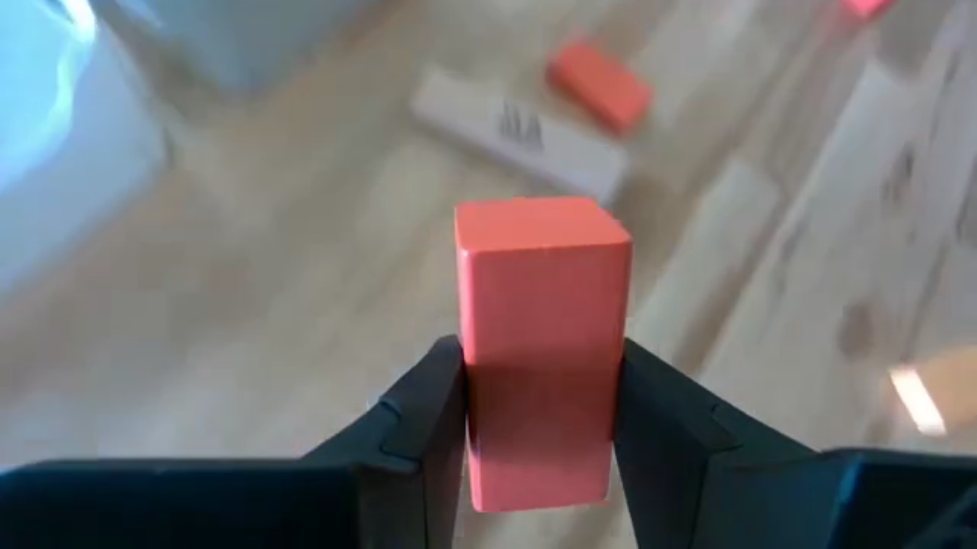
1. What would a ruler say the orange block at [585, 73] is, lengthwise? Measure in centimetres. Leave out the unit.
6.1
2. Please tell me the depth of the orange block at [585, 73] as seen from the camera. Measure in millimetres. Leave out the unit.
285
